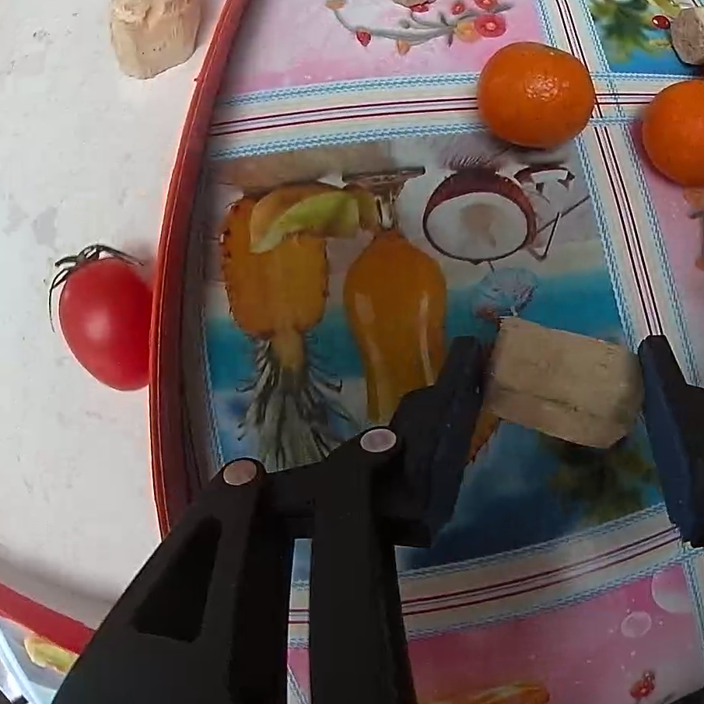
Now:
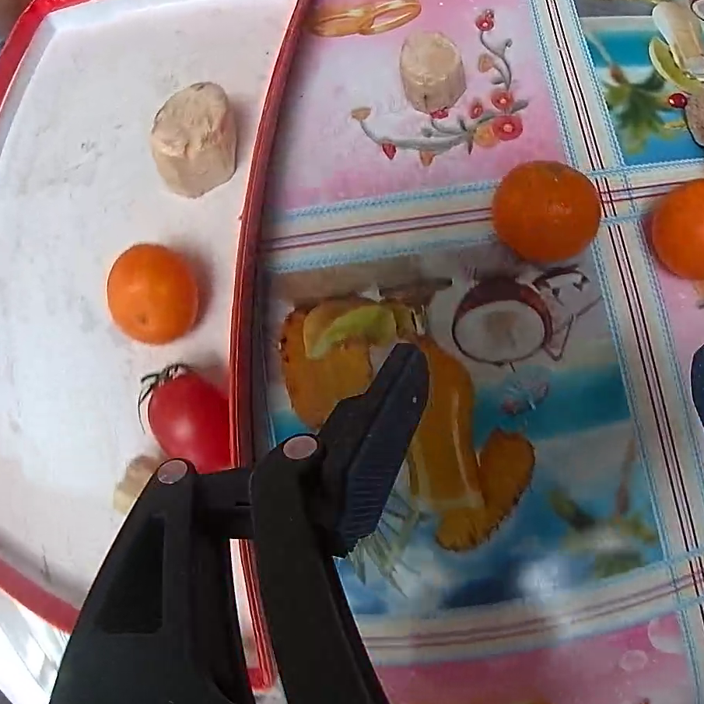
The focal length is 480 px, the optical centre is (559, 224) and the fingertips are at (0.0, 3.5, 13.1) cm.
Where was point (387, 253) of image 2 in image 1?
[355, 137]
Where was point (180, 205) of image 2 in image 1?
[130, 87]
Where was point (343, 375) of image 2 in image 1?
[294, 271]
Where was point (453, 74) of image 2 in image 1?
out of view
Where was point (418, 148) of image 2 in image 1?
[395, 38]
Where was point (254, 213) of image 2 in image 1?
[209, 90]
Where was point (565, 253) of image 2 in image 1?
[552, 140]
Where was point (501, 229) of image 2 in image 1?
[484, 110]
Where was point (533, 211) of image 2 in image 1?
[523, 86]
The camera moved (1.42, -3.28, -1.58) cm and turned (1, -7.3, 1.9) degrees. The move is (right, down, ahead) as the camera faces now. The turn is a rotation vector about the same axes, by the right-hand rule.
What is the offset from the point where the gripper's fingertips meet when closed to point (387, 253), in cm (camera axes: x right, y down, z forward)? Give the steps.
Match in image 1: (355, 137)
Lens distortion: large, but it has little effect on this depth
Corrected for the turn = (355, 137) rotated by (-1, 7.3, -1.9) degrees = (422, 155)
Disparity in y = 155 − 253 = -98 px
Pixels from centre = 155 − 224 = -69 px
Depth = (focal length × move down − pixels from centre × move ahead) / disparity = (480 × (-3.28) − (-69) × (-1.58)) / (-98) = (-1574.4 − 109.02) / (-98) = -1683.42 / (-98) = 17.2 cm
Right of the camera ≈ -6.4 cm
Down from the camera ≈ 1.1 cm
From the fingertips = (right, down, depth) − fingertips = (-6.4, 1.1, 17.2) − (0.0, 3.5, 13.1) = (-6.4, -2.4, 4.1) cm
Between the fingers? no
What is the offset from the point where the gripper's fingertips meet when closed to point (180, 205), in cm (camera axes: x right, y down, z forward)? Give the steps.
Match in image 1: (130, 87)
Lens distortion: too large to triangulate
Depth ≈ 14.5 cm
Right of the camera ≈ -14.8 cm
Down from the camera ≈ -0.8 cm
From the fingertips = (right, down, depth) − fingertips = (-14.8, -0.8, 14.5) − (0.0, 3.5, 13.1) = (-14.8, -4.3, 1.4) cm
Between the fingers? no
